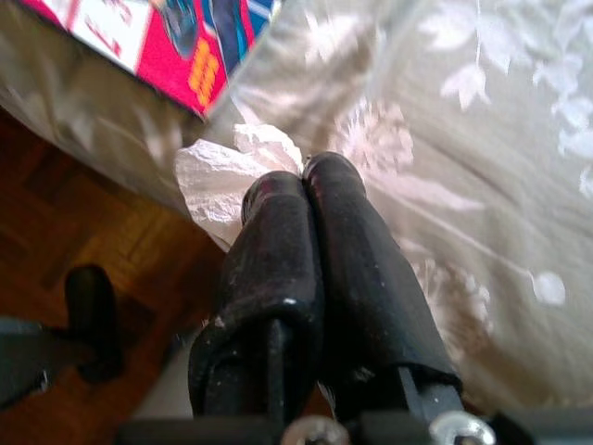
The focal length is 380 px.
[request] Of the two, pixel (245,171) and pixel (482,107), which one is farther back?
[reply] Pixel (482,107)
[request] Camera distance of pixel (65,114)?
[reply] 25 centimetres
[request] Camera distance of pixel (507,28)?
[reply] 25 centimetres
[request] Could you check if pixel (427,156) is closer to the camera than 40 centimetres?
[reply] Yes
[request] Need depth of pixel (546,16) from the camera.
[reply] 25 centimetres
[request] Please compute the straight-line distance between pixel (459,126) and pixel (427,156).
[reply] 3 centimetres
[request] How much distance separates the camera from pixel (459,126)?
[reply] 25 centimetres
